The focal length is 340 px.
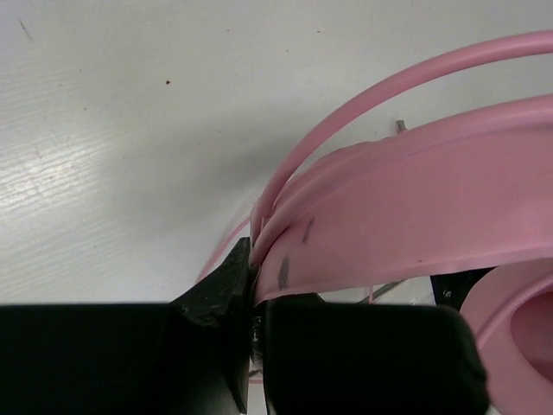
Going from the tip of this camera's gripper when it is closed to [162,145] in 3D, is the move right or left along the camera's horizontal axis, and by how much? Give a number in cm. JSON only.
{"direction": "left", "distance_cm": 9.9}

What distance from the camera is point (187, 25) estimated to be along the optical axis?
1.019 feet

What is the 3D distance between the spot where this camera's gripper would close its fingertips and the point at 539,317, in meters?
0.148

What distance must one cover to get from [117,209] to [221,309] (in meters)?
0.267

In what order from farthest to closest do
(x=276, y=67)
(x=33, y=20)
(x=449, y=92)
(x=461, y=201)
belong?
(x=449, y=92)
(x=276, y=67)
(x=33, y=20)
(x=461, y=201)

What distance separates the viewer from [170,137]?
12.43 inches

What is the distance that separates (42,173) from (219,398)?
0.929ft

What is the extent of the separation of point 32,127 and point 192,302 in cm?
27.4

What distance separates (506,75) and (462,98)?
0.348 ft

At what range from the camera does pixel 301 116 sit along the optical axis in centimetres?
37.1

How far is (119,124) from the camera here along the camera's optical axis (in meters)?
0.296

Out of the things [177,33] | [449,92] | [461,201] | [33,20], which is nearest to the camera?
[461,201]

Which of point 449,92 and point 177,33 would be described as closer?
point 177,33

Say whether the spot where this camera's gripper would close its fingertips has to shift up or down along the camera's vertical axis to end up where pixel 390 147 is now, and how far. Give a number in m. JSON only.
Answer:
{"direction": "up", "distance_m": 0.033}

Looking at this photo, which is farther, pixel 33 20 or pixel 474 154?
pixel 33 20

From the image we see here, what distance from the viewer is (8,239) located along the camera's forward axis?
10.67 inches

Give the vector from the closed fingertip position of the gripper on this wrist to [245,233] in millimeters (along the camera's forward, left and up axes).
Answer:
(209, 26, -7)

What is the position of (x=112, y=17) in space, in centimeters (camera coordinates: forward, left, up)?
(28.4, 13.9, 16.3)

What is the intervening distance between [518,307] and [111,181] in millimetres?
310

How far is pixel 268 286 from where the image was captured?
0.303 ft

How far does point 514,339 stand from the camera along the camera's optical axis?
6.72 inches

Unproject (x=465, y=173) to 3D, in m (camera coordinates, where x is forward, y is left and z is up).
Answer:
(0.077, -0.043, 0.009)

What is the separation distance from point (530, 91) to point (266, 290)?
2.124 feet

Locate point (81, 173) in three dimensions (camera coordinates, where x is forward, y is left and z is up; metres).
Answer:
(0.288, 0.167, 0.032)

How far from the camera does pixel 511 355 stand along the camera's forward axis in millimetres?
166

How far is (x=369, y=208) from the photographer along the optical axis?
84mm

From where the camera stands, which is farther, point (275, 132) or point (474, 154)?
point (275, 132)
